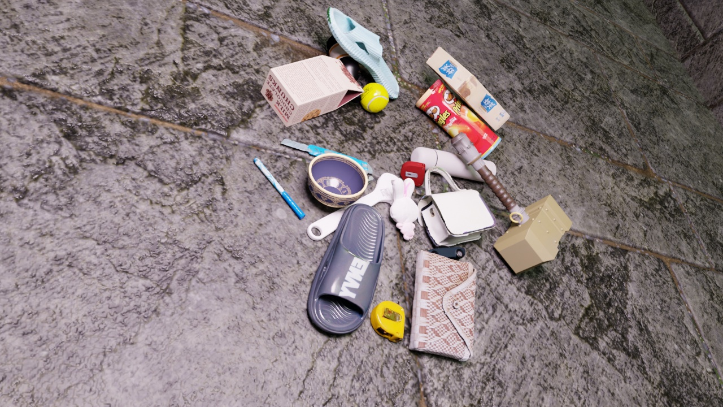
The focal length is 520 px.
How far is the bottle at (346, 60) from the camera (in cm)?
119.0
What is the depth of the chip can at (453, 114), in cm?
128.3
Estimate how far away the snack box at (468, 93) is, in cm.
130.1
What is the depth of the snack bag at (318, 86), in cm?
108.5
